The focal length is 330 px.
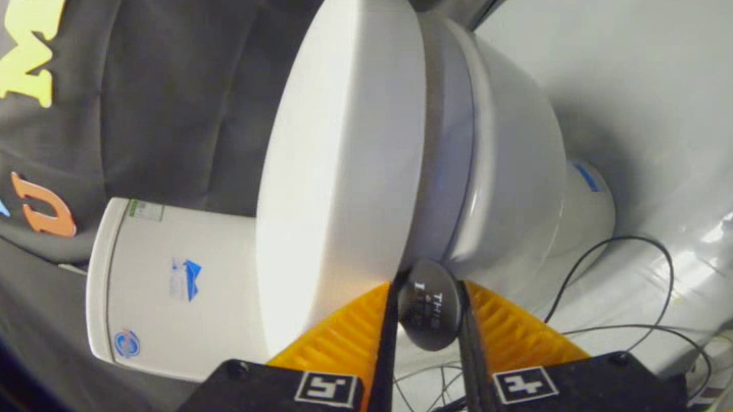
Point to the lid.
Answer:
[335,161]

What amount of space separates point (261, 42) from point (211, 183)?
566 mm

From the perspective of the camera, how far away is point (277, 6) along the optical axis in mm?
717

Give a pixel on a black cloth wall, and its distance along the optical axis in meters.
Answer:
(193,50), 0.723 meters

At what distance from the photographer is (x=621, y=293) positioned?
0.316 m

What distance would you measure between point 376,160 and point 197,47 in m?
0.897

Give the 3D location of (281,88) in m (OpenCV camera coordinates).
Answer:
(-0.272, -0.394, 0.917)

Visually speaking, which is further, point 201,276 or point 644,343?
point 201,276

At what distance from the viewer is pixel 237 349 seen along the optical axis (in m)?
0.412

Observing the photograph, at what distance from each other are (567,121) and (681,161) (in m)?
0.228

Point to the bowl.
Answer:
[514, 170]

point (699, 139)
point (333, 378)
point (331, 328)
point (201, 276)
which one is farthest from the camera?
point (201, 276)

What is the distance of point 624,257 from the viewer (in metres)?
0.327

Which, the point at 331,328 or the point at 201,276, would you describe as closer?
the point at 331,328

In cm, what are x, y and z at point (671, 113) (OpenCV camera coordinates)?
(40.9, -12.6, 28.3)

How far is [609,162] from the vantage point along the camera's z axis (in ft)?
1.230

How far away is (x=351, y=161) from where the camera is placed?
0.125m

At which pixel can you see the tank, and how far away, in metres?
(174, 289), 0.434 metres

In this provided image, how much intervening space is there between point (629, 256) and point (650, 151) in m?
0.169

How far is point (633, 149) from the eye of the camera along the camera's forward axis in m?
0.340

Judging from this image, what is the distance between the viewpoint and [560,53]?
488mm
